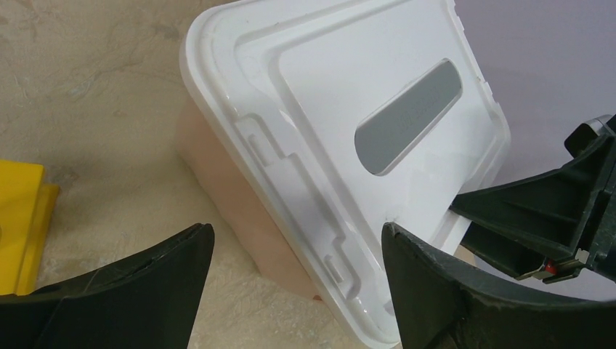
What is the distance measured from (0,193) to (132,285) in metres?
0.110

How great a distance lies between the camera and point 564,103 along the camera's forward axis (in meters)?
0.417

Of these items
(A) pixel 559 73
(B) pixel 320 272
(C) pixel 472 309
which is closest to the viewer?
(C) pixel 472 309

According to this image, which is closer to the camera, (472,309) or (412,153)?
(472,309)

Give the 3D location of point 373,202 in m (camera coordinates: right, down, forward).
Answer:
(0.036, 0.015, 0.187)

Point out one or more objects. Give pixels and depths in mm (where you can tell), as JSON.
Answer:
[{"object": "pink wall", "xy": [225, 189]}, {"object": "lid", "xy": [349, 87], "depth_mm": 188}]

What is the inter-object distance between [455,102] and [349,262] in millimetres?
183

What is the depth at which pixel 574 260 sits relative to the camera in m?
0.214

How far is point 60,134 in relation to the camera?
227 mm

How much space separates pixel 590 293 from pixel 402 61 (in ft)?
1.564

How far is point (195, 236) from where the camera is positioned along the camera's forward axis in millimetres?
124

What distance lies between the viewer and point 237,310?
0.923ft

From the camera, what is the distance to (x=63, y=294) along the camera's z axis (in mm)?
67

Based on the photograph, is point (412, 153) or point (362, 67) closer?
point (362, 67)

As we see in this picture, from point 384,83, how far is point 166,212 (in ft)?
0.660

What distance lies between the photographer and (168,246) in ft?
0.353

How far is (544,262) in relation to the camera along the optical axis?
243 mm

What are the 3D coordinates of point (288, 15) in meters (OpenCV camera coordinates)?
(-0.014, -0.088, 0.170)
